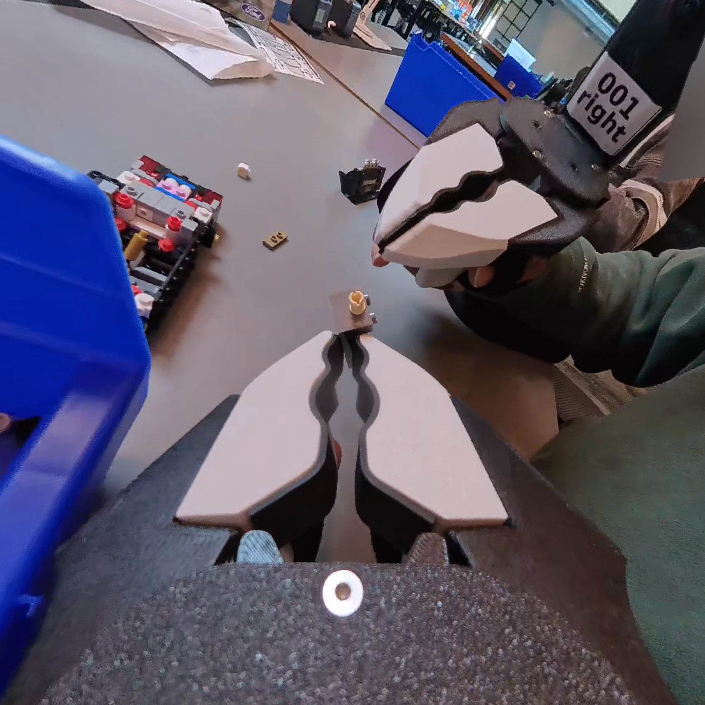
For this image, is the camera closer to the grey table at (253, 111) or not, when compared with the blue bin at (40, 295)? No.
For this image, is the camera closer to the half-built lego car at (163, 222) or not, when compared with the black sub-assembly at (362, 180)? Yes.
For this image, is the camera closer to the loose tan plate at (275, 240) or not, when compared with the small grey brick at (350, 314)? No.
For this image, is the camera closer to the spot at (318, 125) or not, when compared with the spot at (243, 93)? No.
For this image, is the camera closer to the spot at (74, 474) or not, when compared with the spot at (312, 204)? Yes.
